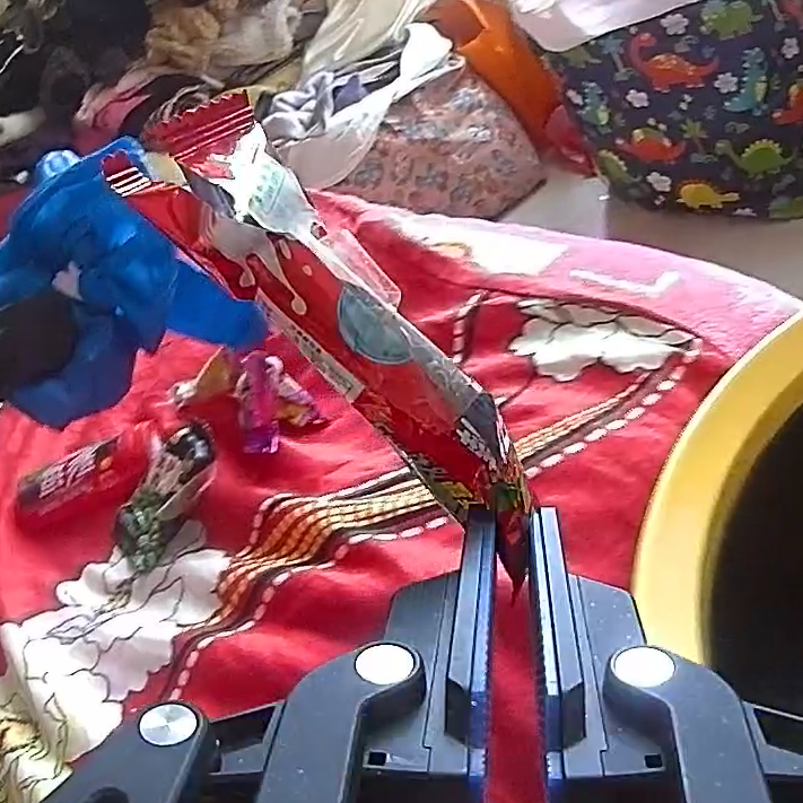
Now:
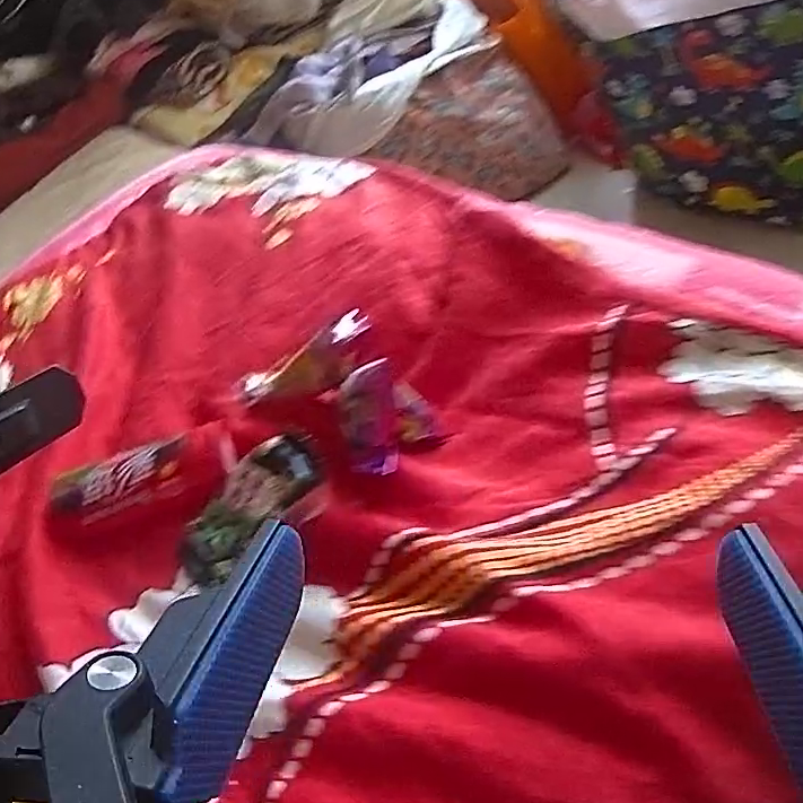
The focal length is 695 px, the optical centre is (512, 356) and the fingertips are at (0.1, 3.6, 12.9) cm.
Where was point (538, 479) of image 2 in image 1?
[395, 450]
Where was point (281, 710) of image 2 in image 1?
[170, 647]
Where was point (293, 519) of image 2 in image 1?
[190, 493]
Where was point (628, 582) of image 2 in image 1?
[446, 530]
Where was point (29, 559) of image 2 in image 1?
out of view
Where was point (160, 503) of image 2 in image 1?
[101, 492]
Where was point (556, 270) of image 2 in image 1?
[428, 267]
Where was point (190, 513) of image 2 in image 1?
[122, 498]
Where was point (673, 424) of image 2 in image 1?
[512, 392]
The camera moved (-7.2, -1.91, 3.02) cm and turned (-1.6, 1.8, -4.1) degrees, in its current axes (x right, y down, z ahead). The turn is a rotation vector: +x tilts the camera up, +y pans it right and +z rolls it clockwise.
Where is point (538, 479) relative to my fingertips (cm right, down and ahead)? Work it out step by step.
In image 1: (395, 450)
Lens distortion: small
With the camera's turn undone = (395, 450) rotated by (1.6, -1.8, 4.1) degrees = (367, 421)
Disparity in x = 367 - 538 = -171 px
Pixels from centre = 367 - 512 = -145 px
Depth = (focal length * move right - pixels from centre * move ahead) / disparity = (695 * (-7.2) - (-145) * 3.02) / (-171) = (-5004 - (-437.9)) / (-171) = -4566.1 / (-171) = 26.7 cm
Right of the camera = (x - centre x) * depth / focal length = (538 - 512) * 26.7 / 695 = 1.0 cm
Down from the camera = (y - centre y) * depth / focal length = (479 - 356) * 26.7 / 695 = 4.7 cm
Offset = (right, down, depth) - fingertips = (1.0, 4.7, 26.7) - (0.1, 3.6, 12.9) = (0.9, 1.1, 13.8) cm
Between the fingers? no
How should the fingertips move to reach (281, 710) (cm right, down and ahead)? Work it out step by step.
In image 1: (170, 647)
Lens distortion: too large to triangulate
Estimated depth ≈ 19.6 cm
Right of the camera ≈ -7.5 cm
Down from the camera ≈ 11.6 cm
Offset = (right, down, depth) - fingertips = (-7.5, 11.6, 19.6) - (0.1, 3.6, 12.9) = (-7.6, 8.0, 6.7) cm
Between the fingers? no
